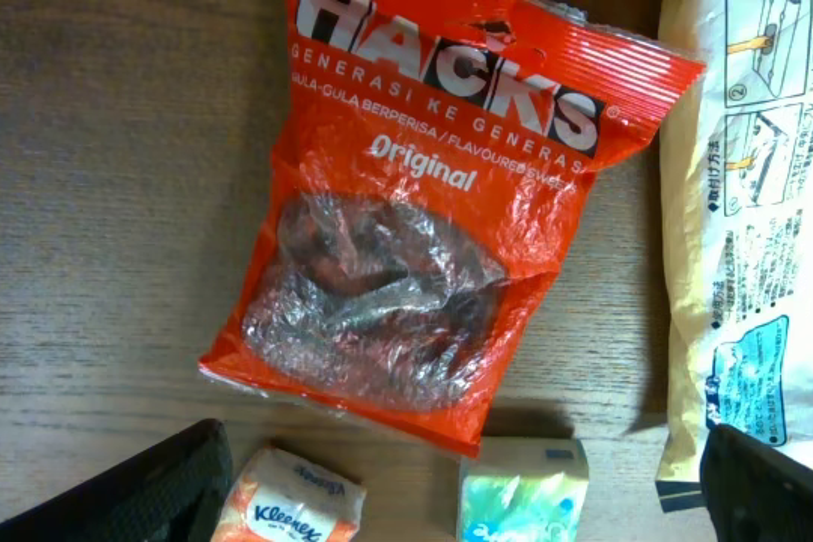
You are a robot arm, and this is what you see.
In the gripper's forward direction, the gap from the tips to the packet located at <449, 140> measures 6.9 cm.
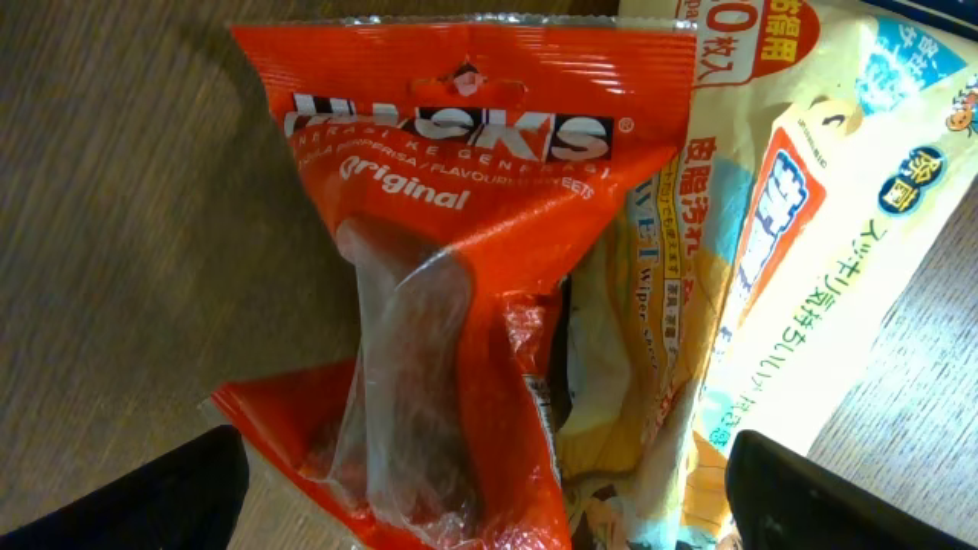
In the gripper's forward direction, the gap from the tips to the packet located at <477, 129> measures 5.6 cm.
